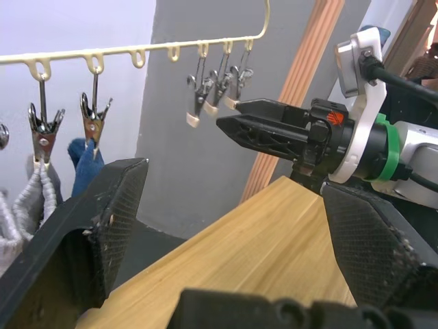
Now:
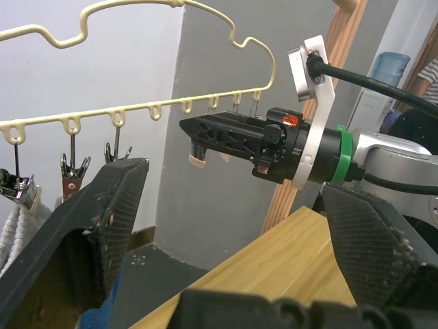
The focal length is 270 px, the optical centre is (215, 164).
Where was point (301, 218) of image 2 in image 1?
[280, 187]
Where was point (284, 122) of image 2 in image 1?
moved
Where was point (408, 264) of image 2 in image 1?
on the gripper
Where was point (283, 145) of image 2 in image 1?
moved
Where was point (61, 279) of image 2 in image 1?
on the gripper
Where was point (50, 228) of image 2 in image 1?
on the gripper
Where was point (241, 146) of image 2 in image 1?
moved
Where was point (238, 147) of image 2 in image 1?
moved
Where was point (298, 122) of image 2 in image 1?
moved
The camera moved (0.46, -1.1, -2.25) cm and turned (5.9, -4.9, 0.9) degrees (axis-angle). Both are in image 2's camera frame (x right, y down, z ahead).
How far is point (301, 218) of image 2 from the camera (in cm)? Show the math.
Same point in image 1: (280, 187)
Lens distortion: small
Without the rotation = (280, 187) rotated by (-5.9, 4.9, -0.9) degrees = (307, 215)
Disparity in x = 307 − 301 = 6 px, too small to triangulate
Estimated depth ≈ 59.8 cm
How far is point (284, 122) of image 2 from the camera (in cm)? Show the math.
Same point in image 1: it moved, so can't triangulate
Estimated depth ≈ 20.4 cm
